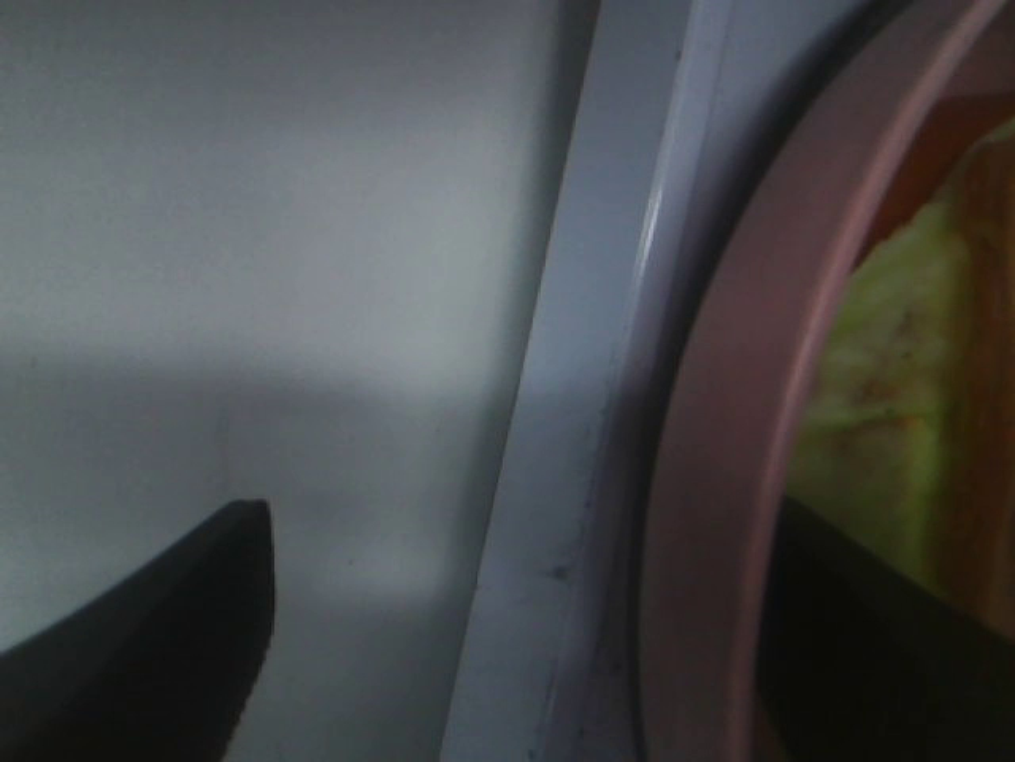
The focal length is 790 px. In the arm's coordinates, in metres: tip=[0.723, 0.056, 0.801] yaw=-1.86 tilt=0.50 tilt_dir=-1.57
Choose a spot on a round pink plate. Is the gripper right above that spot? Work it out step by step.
Round pink plate: pixel (722, 478)
Going straight down, the gripper lands at: (390, 453)
Gap right in the image ≈ 0.010 m
Gap up in the image ≈ 0.022 m (measured parallel to the ground, though from here the point appears below the landing spot)
Image right, in the arm's axes = (cos(yaw), sin(yaw)) = (cos(-1.86), sin(-1.86)) = (-0.285, -0.958)
Image up, in the arm's axes = (-sin(yaw), cos(yaw)) = (0.958, -0.285)
Move = gap right * image right + gap up * image up = 0.010 * (-0.285, -0.958) + 0.022 * (0.958, -0.285) = (0.018, -0.016) m
Goal = tip + move = (0.723, 0.056) + (0.018, -0.016) = (0.741, 0.040) m
Distance to move = sqrt(0.018^2 + (-0.016)^2) = 0.024 m
Lined up (within 0.02 m)? 0.024 >= 0.02, so no
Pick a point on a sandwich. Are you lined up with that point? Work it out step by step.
Sandwich: pixel (920, 383)
Going straight down, the gripper lands at: (390, 453)
Gap right in the image ≈ 0.051 m
Gap up in the image ≈ 0.028 m
Image right, in the arm's axes = (cos(yaw), sin(yaw)) = (cos(-1.86), sin(-1.86)) = (-0.285, -0.958)
Image up, in the arm's axes = (-sin(yaw), cos(yaw)) = (0.958, -0.285)
Move = gap right * image right + gap up * image up = 0.051 * (-0.285, -0.958) + 0.028 * (0.958, -0.285) = (0.012, -0.057) m
Goal = tip + move = (0.723, 0.056) + (0.012, -0.057) = (0.735, -0.001) m
Distance to move = sqrt(0.012^2 + (-0.057)^2) = 0.058 m
Lined up (within 0.02 m)? 0.058 >= 0.02, so no
